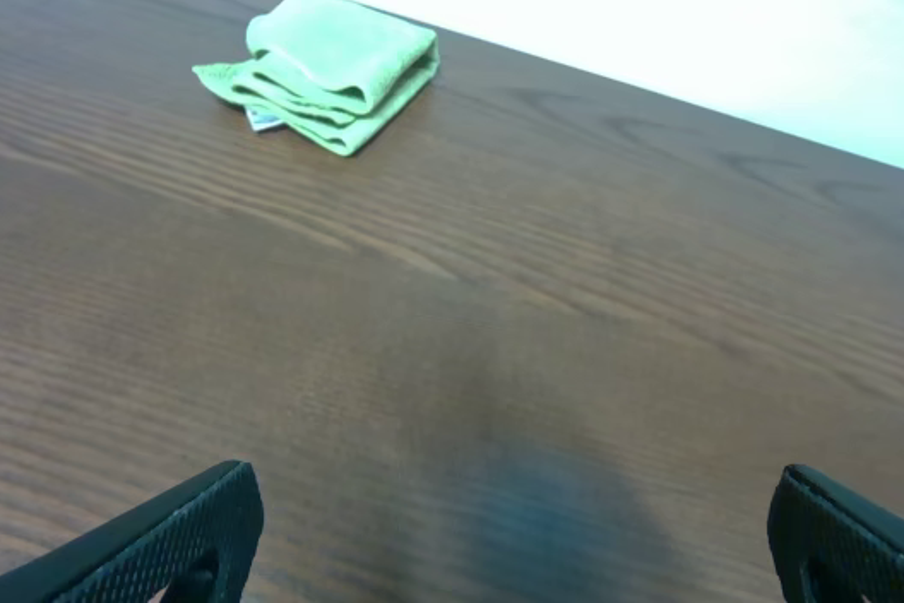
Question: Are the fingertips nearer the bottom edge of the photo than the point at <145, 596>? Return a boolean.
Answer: False

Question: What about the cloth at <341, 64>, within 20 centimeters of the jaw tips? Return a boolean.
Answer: False

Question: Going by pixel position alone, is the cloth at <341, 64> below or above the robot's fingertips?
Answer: Above

